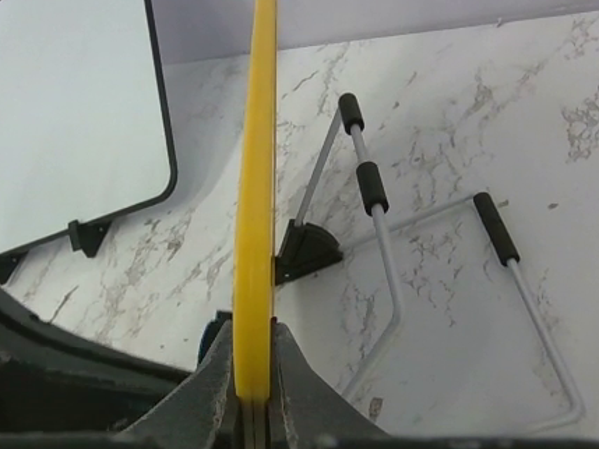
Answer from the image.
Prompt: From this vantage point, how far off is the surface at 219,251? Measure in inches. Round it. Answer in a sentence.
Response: The camera sees the surface at 219,251 at a depth of 17 inches.

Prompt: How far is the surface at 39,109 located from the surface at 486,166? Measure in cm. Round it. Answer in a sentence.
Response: The actual distance between the surface at 39,109 and the surface at 486,166 is close to 46 centimetres.

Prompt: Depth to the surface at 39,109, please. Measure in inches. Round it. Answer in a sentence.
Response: The estimated depth of the surface at 39,109 from the camera is 23 inches.

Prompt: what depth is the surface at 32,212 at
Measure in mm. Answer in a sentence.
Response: The camera is separated from the surface at 32,212 by 569 millimetres.

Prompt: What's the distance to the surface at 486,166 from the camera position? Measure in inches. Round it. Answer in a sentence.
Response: The distance from the camera to the surface at 486,166 is 14 inches.

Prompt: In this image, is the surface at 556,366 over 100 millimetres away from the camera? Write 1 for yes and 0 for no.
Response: 1

